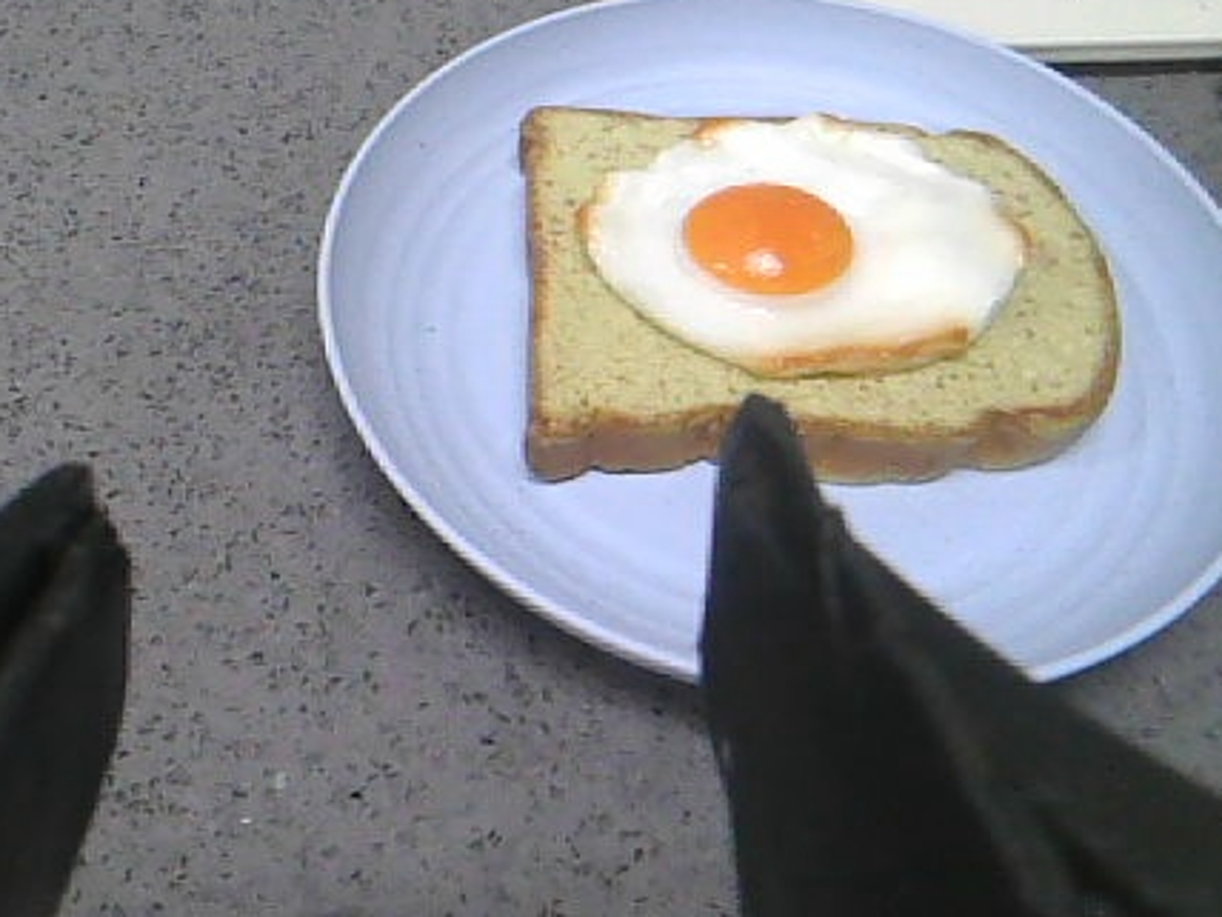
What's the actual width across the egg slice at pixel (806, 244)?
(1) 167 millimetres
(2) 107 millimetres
(2)
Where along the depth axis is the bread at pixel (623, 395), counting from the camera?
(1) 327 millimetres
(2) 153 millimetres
(1)
